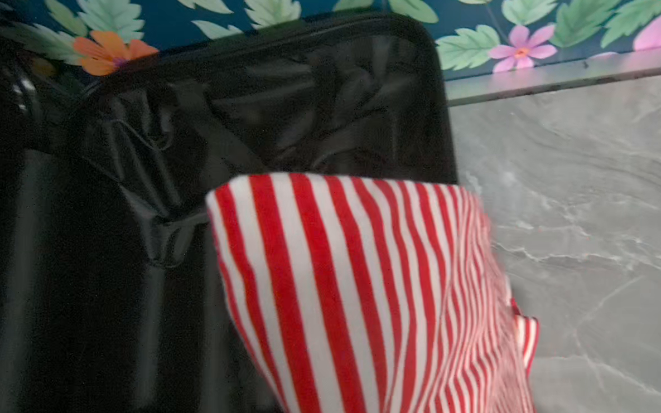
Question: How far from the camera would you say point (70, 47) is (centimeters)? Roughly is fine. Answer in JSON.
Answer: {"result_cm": 38}

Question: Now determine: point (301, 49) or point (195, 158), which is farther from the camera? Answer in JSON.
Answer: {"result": "point (195, 158)"}

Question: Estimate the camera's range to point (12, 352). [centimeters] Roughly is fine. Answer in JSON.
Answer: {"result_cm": 28}

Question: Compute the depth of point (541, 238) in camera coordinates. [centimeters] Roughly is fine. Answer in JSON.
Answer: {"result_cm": 31}

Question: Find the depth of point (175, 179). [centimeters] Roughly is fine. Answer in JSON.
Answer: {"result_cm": 38}

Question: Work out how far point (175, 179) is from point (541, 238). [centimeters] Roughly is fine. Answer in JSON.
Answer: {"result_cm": 34}

